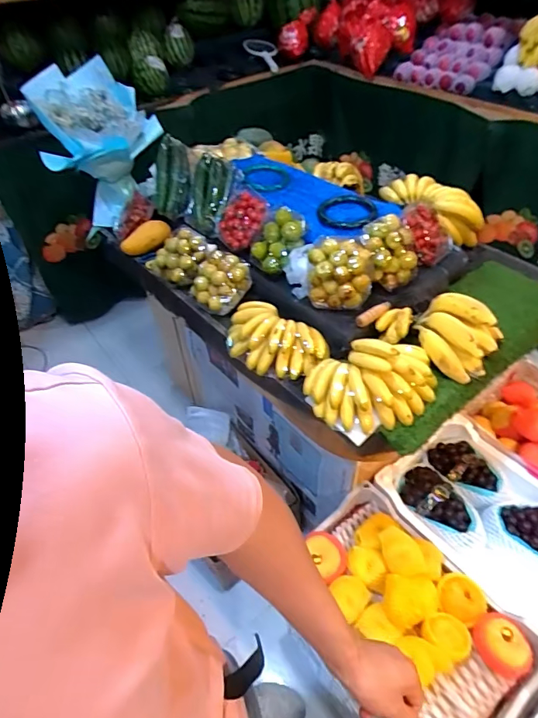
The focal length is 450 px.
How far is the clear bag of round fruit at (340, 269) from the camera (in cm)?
100.4
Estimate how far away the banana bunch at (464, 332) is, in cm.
94.6
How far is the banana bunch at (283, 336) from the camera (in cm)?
101.5
